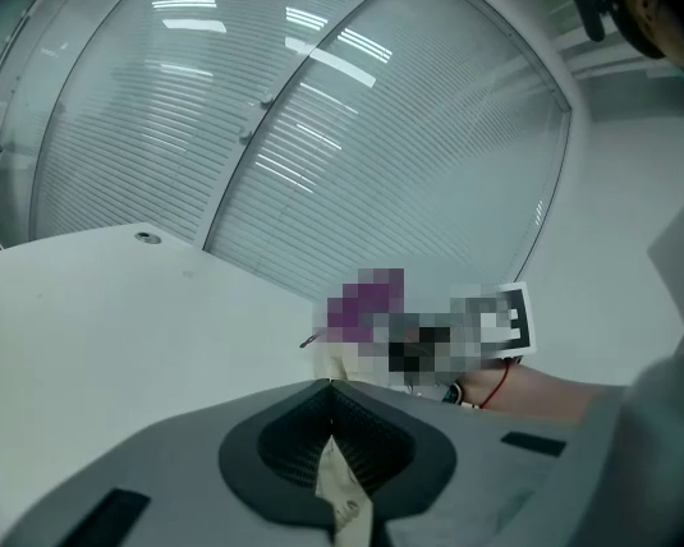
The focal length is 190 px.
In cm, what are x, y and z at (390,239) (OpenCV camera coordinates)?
(14.5, -10.2, 56.8)

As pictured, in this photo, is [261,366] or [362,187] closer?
[261,366]

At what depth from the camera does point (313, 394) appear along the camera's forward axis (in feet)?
0.277

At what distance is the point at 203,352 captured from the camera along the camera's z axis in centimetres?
21.6

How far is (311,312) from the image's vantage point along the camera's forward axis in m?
0.490

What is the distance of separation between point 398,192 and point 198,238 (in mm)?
573

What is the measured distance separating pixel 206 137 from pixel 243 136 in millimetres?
112

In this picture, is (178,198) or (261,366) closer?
(261,366)

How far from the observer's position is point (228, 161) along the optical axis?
1.341 feet

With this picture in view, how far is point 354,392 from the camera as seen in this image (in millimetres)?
87

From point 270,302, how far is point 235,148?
397 millimetres

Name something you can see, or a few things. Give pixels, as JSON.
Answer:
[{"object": "phone", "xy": [329, 364]}]

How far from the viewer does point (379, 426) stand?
0.064 metres

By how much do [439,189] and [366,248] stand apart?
29.6 cm

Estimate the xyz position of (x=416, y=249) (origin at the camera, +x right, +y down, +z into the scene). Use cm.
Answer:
(23.4, -7.6, 59.0)

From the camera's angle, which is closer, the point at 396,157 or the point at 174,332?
the point at 174,332

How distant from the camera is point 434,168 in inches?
20.57

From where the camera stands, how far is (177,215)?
1.391 ft
